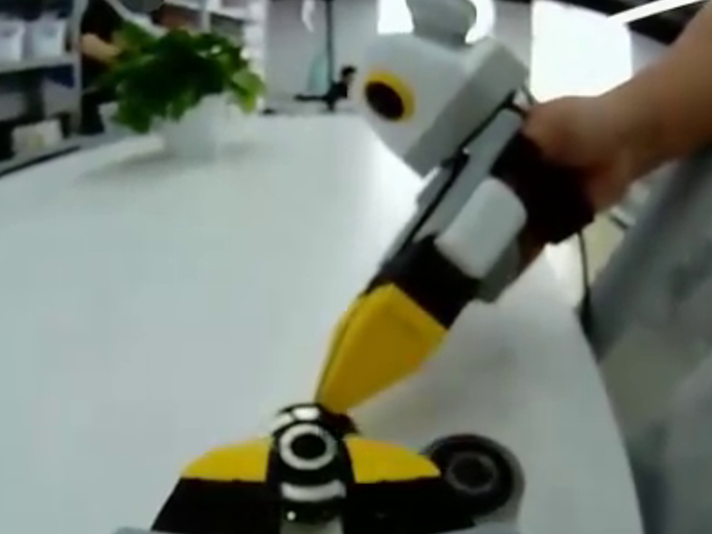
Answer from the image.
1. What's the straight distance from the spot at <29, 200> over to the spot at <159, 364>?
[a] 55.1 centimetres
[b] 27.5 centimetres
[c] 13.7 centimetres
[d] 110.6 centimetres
a
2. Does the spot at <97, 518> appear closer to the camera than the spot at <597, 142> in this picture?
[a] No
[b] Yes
b
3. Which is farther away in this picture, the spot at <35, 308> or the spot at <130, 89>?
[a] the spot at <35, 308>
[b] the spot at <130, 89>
b
